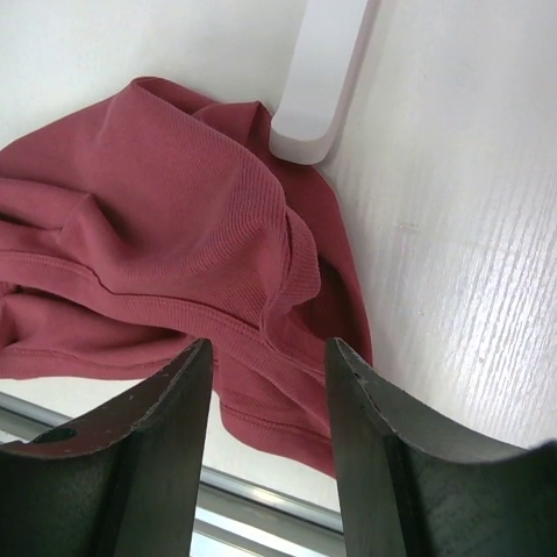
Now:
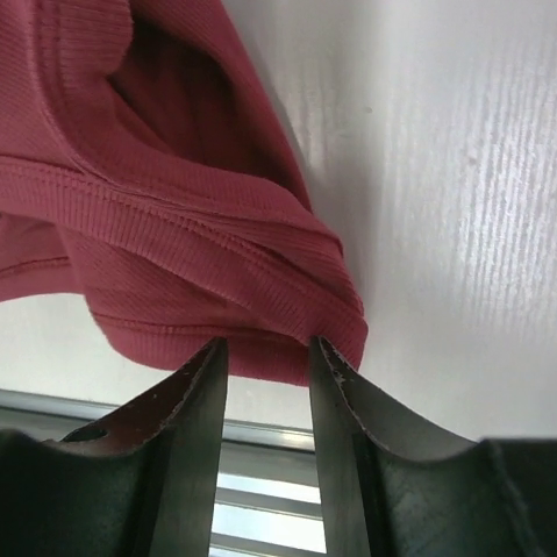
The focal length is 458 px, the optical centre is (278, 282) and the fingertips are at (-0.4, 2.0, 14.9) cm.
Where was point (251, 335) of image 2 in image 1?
[316, 437]
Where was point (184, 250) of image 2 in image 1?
[297, 383]
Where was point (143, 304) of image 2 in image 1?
[262, 407]
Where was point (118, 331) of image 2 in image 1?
[238, 421]
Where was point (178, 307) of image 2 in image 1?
[282, 412]
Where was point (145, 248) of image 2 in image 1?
[273, 376]
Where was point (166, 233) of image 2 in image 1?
[290, 372]
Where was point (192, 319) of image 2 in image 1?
[287, 420]
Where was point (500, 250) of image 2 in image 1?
[489, 418]
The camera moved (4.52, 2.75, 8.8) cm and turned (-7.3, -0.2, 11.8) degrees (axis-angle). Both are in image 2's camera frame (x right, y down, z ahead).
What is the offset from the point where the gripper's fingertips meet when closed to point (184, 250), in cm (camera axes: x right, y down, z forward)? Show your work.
Match in image 1: (297, 383)
Lens distortion: small
With the camera's turn undone = (297, 383) rotated by (7.3, 0.2, -11.8) degrees = (312, 318)
Parallax in x = 312 − 184 = 128 px
Pixels from centre = 312 − 278 = 34 px
Depth = (focal length × move right − pixels from centre × move ahead) ÷ parallax = (458 × 4.52 − 34 × 8.8) ÷ 128 = (2070.16 − 299.2) ÷ 128 = 1770.96 ÷ 128 = 13.8 cm
Right of the camera = (x − centre x) × depth ÷ focal length = (184 − 278) × 13.8 ÷ 458 = -2.8 cm
Down from the camera = (y − centre y) × depth ÷ focal length = (250 − 282) × 13.8 ÷ 458 = -1.0 cm
Offset = (right, down, depth) − fingertips = (-2.8, -1.0, 13.8) − (-0.4, 2.0, 14.9) = (-2.4, -3.0, -1.1) cm
Between the fingers? no
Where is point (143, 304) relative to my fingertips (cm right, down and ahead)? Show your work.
Match in image 1: (262, 407)
Lens distortion: small
With the camera's turn undone = (262, 407) rotated by (7.3, 0.2, -11.8) degrees = (283, 347)
Parallax in x = 283 − 143 = 140 px
Pixels from centre = 283 − 278 = 5 px
Depth = (focal length × move right − pixels from centre × move ahead) ÷ parallax = (458 × 4.52 − 5 × 8.8) ÷ 140 = (2070.16 − 44) ÷ 140 = 2026.16 ÷ 140 = 14.5 cm
Right of the camera = (x − centre x) × depth ÷ focal length = (143 − 278) × 14.5 ÷ 458 = -4.3 cm
Down from the camera = (y − centre y) × depth ÷ focal length = (304 − 282) × 14.5 ÷ 458 = 0.7 cm
Offset = (right, down, depth) − fingertips = (-4.3, 0.7, 14.5) − (-0.4, 2.0, 14.9) = (-3.9, -1.3, -0.4) cm
Between the fingers? maybe
